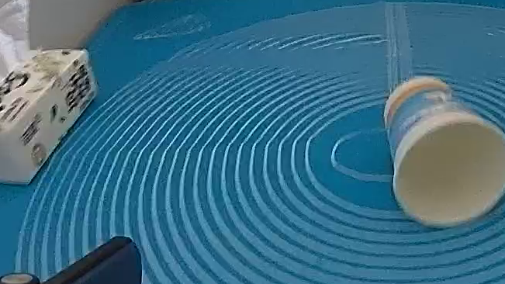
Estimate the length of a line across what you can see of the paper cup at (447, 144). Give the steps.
Physical size ~ 6.7 cm
Endpoints: (398, 204), (474, 112)
Size in the image = sqrt((474 - 398)**2 + (204 - 112)**2) = 119 px
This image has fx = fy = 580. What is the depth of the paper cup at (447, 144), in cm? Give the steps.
Depth = focal length * physical size / size in the image = 580 * 6.7 / 119 = 32.7 cm
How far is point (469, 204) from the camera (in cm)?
33.2
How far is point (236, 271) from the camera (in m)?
0.315
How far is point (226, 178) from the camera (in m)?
0.389
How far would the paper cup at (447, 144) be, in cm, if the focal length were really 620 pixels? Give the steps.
Depth = focal length * physical size / size in the image = 620 * 6.7 / 119 = 34.9 cm
